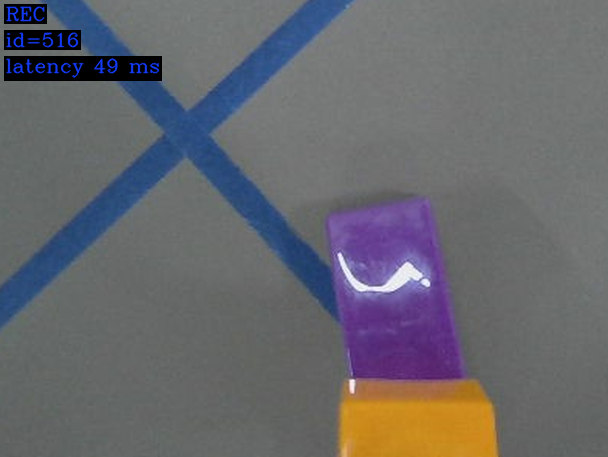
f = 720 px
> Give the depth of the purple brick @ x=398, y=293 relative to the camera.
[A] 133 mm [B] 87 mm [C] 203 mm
C
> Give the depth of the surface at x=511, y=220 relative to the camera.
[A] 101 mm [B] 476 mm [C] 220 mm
C
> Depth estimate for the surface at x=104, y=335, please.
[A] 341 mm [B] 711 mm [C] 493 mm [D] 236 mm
D
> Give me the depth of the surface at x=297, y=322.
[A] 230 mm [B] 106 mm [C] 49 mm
A
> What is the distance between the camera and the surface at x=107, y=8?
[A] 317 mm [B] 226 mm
B
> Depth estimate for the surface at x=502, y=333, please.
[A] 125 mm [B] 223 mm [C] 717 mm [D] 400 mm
B
